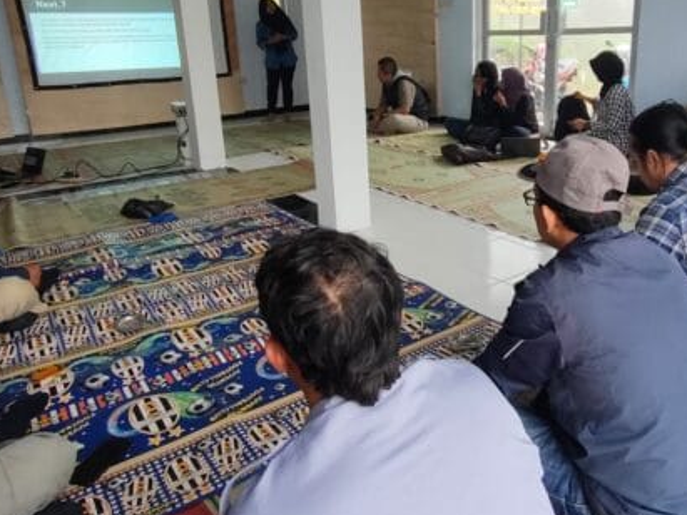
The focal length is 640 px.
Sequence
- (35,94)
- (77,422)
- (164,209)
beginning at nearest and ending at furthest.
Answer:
(77,422) → (164,209) → (35,94)

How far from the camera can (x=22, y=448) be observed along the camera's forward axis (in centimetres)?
162

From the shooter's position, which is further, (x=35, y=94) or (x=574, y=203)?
(x=35, y=94)

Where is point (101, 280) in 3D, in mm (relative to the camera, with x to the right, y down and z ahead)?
(-1143, 115, 3237)

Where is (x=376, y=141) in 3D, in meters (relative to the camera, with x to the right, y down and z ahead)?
(0.36, -1.17, 6.61)

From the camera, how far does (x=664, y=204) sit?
164cm

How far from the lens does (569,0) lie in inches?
245

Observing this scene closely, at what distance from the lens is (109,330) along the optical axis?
2.69m

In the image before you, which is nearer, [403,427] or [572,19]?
[403,427]

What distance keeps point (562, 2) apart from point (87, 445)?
6069 mm

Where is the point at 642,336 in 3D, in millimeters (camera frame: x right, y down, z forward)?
(548, 145, 1116)

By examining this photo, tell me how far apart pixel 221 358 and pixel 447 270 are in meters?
1.24

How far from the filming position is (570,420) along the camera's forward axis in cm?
123

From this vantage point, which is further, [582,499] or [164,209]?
[164,209]

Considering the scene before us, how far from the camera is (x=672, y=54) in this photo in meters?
5.24

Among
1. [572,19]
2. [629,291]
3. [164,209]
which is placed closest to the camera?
[629,291]

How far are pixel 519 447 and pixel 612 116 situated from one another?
427cm

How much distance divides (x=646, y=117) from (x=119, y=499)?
185 centimetres

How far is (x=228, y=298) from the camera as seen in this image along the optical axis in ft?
9.56

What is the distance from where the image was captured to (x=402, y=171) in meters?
5.23

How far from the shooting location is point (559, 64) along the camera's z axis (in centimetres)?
650

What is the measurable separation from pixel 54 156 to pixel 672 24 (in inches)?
227

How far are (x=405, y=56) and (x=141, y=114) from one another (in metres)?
3.27
